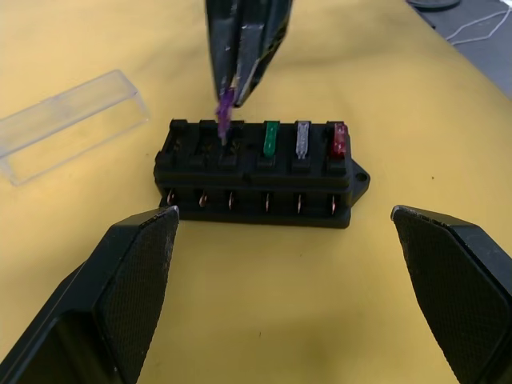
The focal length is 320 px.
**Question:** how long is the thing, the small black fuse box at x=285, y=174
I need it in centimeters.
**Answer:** 10.4cm.

